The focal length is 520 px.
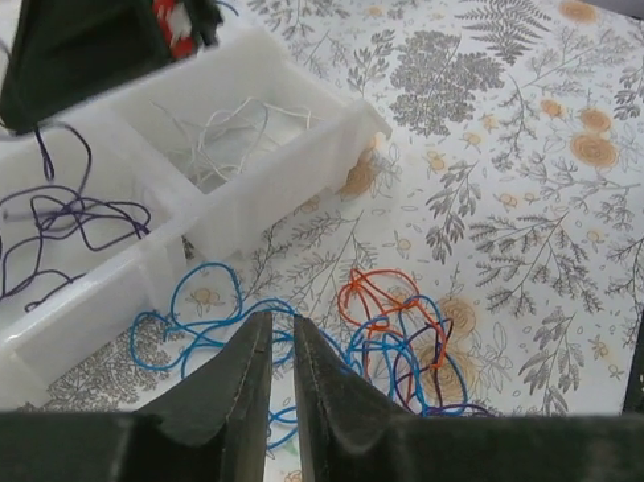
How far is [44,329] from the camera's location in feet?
0.796

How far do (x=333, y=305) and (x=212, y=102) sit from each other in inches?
7.06

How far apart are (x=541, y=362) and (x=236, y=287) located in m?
0.207

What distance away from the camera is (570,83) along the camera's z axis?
516 millimetres

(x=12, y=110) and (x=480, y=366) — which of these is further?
(x=480, y=366)

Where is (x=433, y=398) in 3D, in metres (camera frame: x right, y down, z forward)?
(0.068, 0.097, 0.320)

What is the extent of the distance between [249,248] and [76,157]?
0.425 feet

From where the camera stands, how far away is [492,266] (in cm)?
38.3

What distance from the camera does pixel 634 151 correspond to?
0.469m

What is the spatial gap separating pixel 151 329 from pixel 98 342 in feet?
0.112

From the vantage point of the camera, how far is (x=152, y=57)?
0.194 meters

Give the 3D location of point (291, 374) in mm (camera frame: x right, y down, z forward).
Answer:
(-19, 83, 319)

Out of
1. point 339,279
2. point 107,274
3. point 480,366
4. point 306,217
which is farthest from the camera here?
point 306,217

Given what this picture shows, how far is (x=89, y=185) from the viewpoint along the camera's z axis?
1.138ft

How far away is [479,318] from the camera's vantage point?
1.170 ft

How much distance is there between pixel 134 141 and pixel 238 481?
275mm

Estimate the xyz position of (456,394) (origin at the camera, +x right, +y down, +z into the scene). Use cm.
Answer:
(8.4, 9.6, 32.4)

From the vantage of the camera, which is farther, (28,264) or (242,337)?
(28,264)

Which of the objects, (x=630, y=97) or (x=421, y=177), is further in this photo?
(x=630, y=97)

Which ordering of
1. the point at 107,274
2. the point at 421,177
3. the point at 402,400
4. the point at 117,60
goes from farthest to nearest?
the point at 421,177 > the point at 402,400 > the point at 107,274 > the point at 117,60

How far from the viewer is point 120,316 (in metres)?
0.299

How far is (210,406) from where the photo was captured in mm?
79

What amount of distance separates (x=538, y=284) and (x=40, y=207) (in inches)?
13.67
